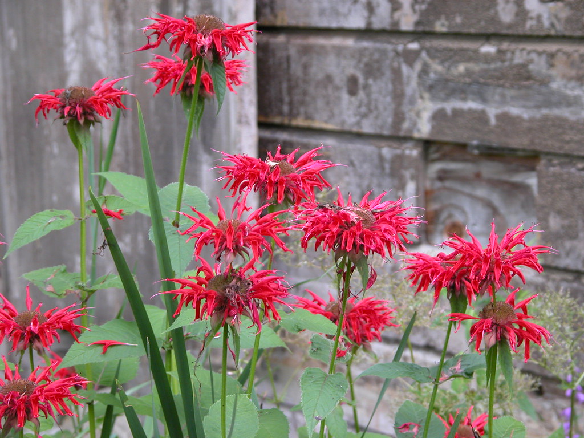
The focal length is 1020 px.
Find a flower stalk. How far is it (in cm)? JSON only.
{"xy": [187, 139], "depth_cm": 68.2}
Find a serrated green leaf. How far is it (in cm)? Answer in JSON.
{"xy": [105, 335], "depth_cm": 68.6}
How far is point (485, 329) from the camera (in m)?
0.60
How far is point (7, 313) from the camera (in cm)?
68.9
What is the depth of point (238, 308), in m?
0.57
